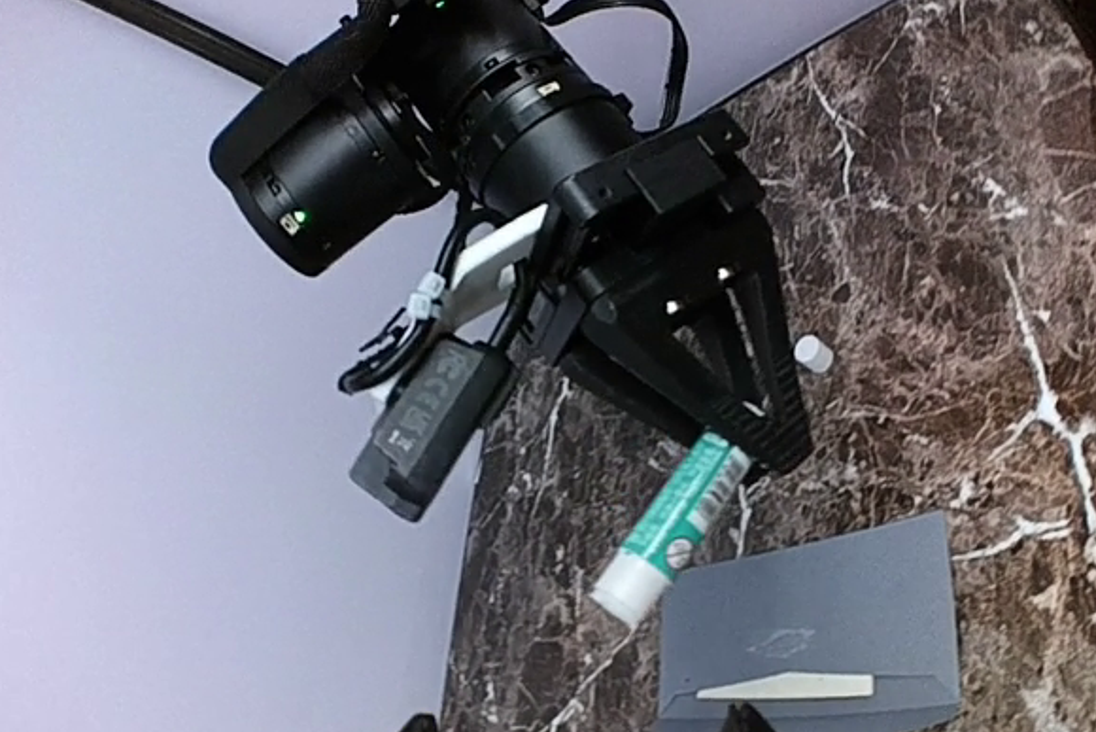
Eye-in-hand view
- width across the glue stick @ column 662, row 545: 1.8 cm
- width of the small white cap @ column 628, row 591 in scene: 1.8 cm
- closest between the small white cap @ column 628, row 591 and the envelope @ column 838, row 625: the small white cap
